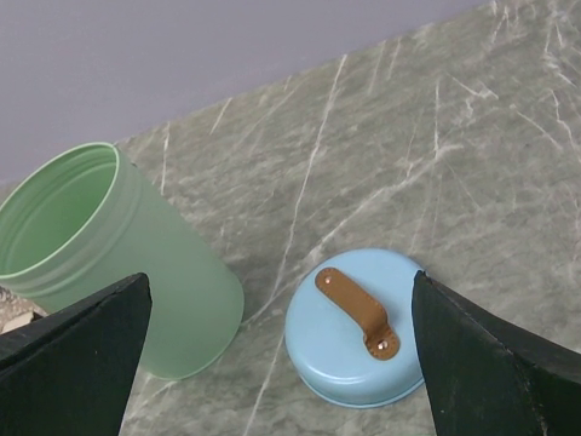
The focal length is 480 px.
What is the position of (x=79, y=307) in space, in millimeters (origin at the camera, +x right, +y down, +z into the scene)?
(-50, 21, 112)

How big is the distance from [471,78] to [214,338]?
32.2cm

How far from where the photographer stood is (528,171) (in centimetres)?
34.8

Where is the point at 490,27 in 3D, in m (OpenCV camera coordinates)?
(0.198, -0.188, 0.468)

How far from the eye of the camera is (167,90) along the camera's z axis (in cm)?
59.3

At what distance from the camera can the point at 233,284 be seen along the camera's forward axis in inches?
14.77

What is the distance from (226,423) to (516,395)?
286mm

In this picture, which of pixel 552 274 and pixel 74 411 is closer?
pixel 74 411

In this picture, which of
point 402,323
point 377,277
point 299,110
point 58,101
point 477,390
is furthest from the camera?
point 58,101

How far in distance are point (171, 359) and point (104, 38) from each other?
38.8 cm

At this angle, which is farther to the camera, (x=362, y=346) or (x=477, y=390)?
(x=362, y=346)

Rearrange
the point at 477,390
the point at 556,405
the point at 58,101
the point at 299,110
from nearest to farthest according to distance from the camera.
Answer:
1. the point at 556,405
2. the point at 477,390
3. the point at 299,110
4. the point at 58,101

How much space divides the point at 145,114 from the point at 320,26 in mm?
252

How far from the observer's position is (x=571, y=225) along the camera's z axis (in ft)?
1.013

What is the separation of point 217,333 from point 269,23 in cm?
34.8

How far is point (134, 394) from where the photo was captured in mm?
374

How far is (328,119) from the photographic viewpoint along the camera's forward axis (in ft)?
1.592

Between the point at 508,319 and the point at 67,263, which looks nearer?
the point at 67,263

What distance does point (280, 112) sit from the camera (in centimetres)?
53.0

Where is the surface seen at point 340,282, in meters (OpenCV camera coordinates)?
(0.033, 0.043, 0.316)

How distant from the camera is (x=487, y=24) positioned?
0.472 metres

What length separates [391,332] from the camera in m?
0.285

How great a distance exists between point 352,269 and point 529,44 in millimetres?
280
